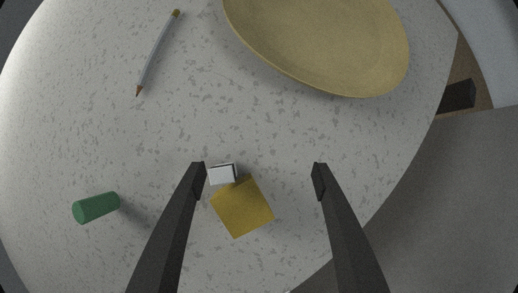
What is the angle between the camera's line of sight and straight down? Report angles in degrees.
5 degrees
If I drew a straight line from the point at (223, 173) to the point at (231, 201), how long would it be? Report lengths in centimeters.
2.8 centimetres
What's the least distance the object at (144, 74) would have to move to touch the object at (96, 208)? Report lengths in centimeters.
11.8 centimetres
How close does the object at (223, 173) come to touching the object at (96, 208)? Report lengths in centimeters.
13.4 centimetres
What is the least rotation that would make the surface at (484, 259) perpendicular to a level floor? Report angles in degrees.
0 degrees
